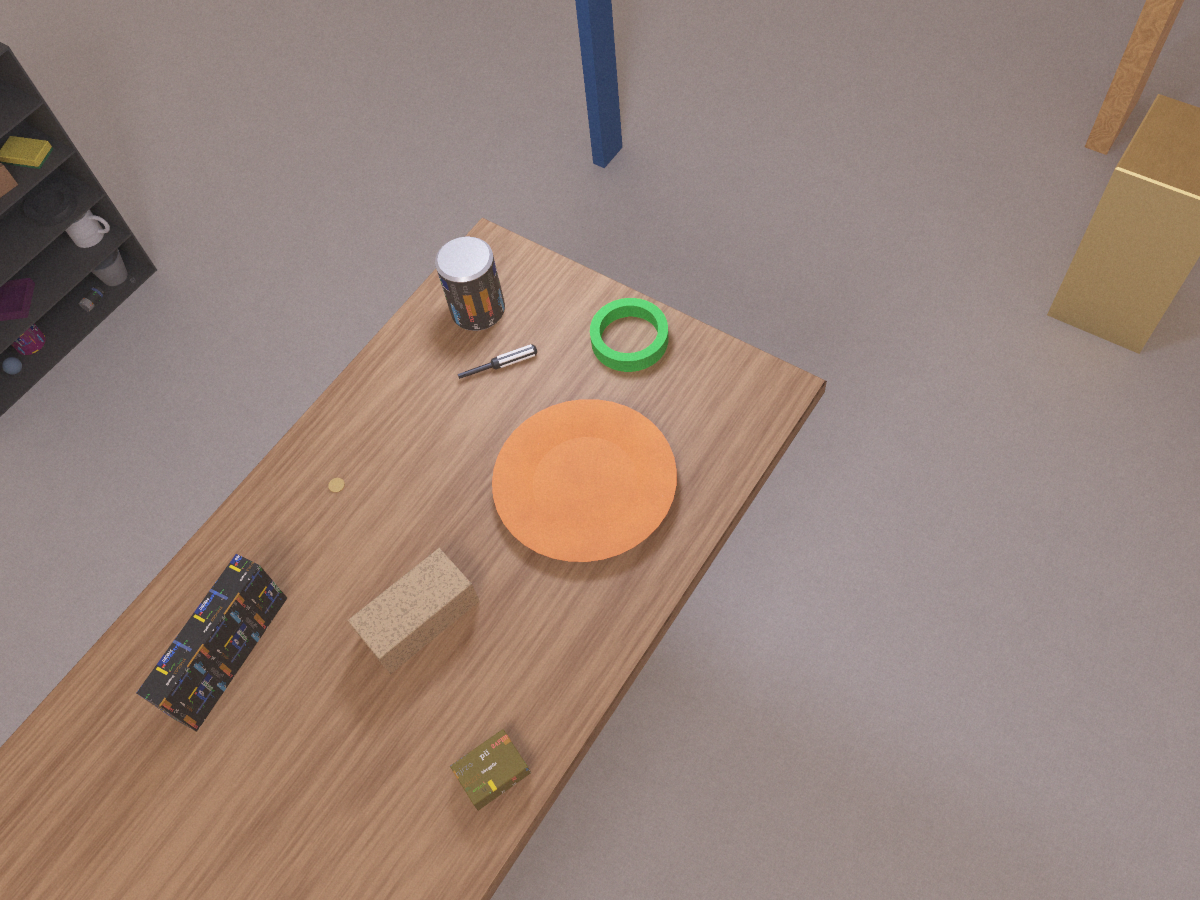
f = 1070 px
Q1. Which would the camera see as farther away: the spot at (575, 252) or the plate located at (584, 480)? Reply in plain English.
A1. Between the spot at (575, 252) and the plate located at (584, 480), the one lying at greater depth is the spot at (575, 252).

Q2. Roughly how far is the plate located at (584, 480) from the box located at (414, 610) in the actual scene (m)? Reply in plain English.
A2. The direct distance between the plate located at (584, 480) and the box located at (414, 610) works out to 0.26 metres.

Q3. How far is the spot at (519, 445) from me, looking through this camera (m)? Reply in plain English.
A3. The camera sees the spot at (519, 445) at a depth of 1.32 metres.

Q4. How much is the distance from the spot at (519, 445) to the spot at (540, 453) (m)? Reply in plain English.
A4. Between the spot at (519, 445) and the spot at (540, 453), the distance is 0.03 metres.

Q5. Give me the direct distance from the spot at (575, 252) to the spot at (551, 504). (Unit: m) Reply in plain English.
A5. The Euclidean distance from the spot at (575, 252) to the spot at (551, 504) measures 1.54 metres.

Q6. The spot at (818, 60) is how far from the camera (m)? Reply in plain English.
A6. Measured from the camera, the spot at (818, 60) is 3.01 metres away.

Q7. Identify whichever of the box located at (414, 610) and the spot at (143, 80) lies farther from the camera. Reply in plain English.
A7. Between the box located at (414, 610) and the spot at (143, 80), the greater distance from the camera belongs to the spot at (143, 80).

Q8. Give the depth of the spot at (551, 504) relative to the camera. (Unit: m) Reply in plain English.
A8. Seen from the camera, the spot at (551, 504) lies at a depth of 1.28 metres.

